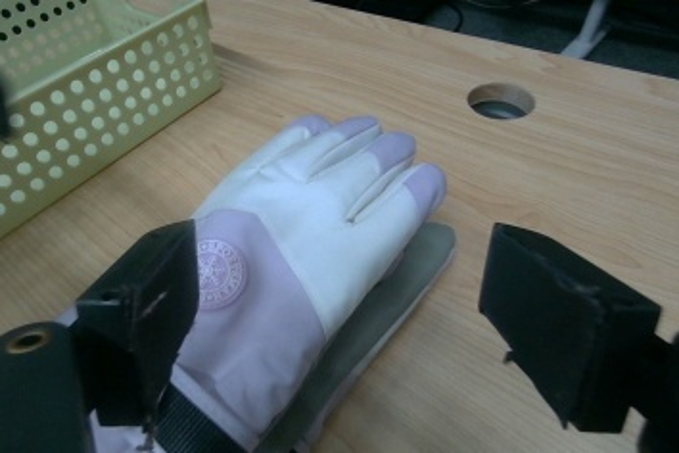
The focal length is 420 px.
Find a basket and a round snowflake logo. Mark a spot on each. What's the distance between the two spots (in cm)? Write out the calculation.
Basket: pixel (106, 66), depth ≈ 29.4 cm
Round snowflake logo: pixel (221, 263), depth ≈ 16.4 cm
Offset across the image ≈ 16.7 cm
Depth offset = 29.4 - 16.4 = 13.0 cm
Total distance = √(offset across the image² + depth offset²) = √(16.7² + 13.0²) = 21.2 cm
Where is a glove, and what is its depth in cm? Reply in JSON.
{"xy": [309, 219], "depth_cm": 17.8}
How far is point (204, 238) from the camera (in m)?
0.171
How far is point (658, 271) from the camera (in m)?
0.222
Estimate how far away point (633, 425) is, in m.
0.180
